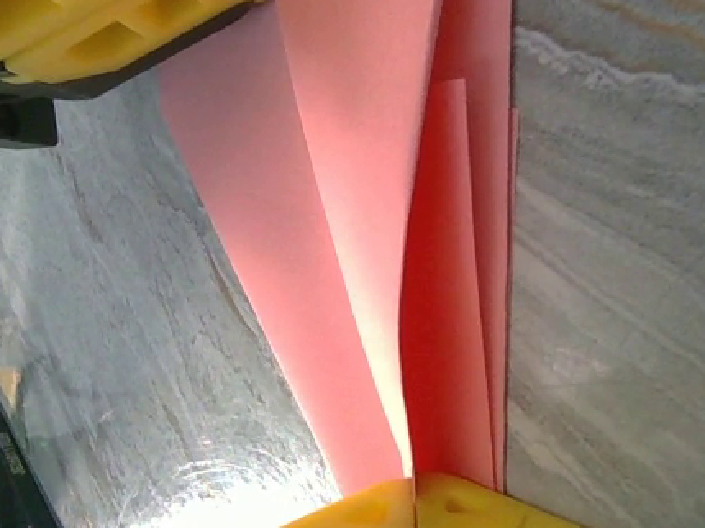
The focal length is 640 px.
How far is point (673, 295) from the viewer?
6.3cm

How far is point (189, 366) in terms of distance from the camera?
0.543 feet

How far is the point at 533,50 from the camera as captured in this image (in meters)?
0.072

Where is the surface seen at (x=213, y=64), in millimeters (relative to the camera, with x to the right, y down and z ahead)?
(-27, -39, 129)

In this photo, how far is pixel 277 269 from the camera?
12.2 cm

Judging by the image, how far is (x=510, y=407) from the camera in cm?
8.2

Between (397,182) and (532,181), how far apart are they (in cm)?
2.1

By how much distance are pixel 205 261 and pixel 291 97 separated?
54 mm

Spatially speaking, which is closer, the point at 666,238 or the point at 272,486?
the point at 666,238

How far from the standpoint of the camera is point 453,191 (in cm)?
8.3

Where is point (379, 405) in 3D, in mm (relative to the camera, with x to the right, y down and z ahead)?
(4, 23, 103)

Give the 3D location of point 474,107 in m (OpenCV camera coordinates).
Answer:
(0.015, -0.020, 0.079)

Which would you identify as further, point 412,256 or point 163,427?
point 163,427

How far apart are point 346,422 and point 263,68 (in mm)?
64

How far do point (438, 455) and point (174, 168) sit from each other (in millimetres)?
98

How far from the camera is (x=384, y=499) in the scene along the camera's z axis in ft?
0.270

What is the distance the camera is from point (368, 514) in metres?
0.080

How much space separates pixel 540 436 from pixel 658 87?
0.044 metres

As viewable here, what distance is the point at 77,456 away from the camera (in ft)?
0.897

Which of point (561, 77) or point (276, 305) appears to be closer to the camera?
point (561, 77)

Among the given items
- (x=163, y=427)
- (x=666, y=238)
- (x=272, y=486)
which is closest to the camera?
(x=666, y=238)

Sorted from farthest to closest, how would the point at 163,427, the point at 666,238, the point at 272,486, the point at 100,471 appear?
the point at 100,471 → the point at 163,427 → the point at 272,486 → the point at 666,238

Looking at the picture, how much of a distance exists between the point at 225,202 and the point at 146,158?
45 mm
